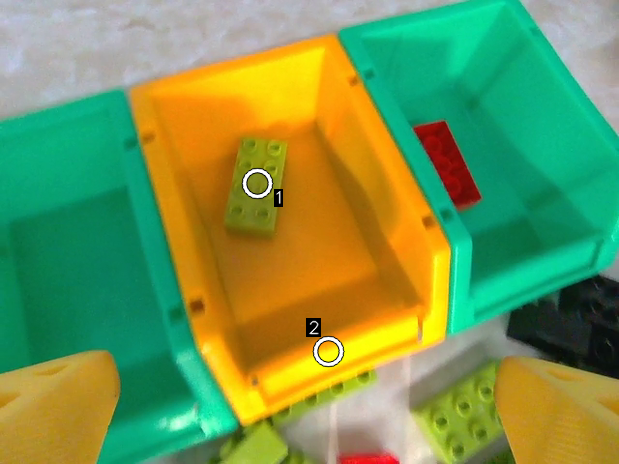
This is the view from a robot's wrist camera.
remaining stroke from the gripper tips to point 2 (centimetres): 7.9
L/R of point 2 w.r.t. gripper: right
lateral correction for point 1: left
